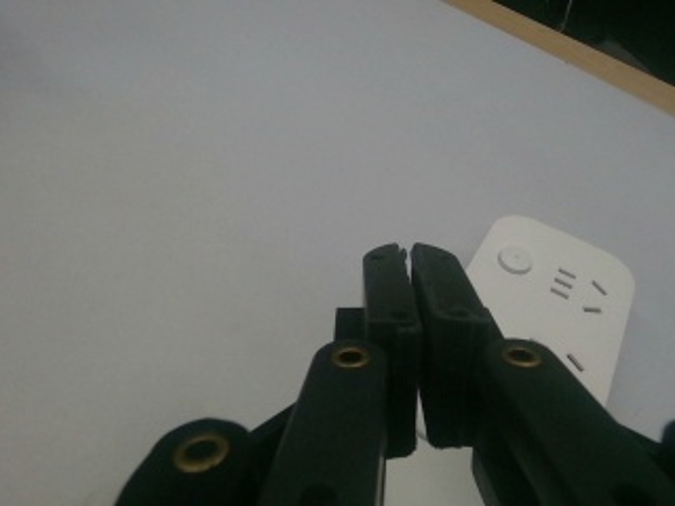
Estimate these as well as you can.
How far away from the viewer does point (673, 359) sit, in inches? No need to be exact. Roughly 8 in.
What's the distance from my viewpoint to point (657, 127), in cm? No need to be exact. It's about 34 cm away.
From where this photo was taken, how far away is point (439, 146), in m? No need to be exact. Roughly 0.31 m.
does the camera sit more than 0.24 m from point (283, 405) no
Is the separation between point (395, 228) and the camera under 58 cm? yes
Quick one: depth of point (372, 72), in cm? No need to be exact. 37 cm, roughly.
